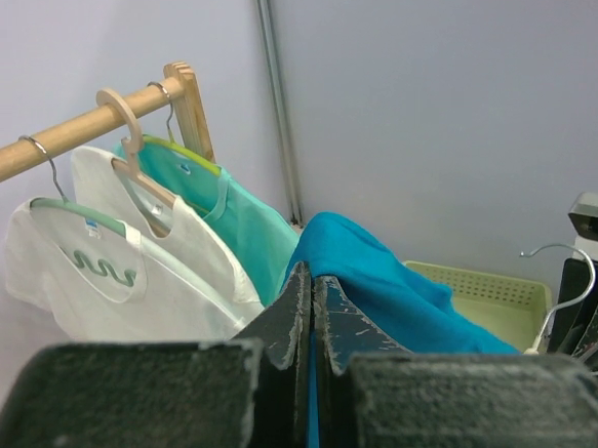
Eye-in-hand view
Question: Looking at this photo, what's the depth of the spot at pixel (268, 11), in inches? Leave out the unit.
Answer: 34.8

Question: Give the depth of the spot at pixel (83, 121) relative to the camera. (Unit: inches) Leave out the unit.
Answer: 17.3

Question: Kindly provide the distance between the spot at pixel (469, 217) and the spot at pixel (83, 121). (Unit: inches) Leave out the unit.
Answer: 27.3

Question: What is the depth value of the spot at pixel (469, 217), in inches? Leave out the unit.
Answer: 31.7

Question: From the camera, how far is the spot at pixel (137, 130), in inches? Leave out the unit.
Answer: 18.1

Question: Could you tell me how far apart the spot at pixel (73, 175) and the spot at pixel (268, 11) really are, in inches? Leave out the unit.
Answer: 21.1

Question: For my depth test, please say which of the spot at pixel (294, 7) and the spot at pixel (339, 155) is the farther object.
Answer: spot at pixel (339, 155)

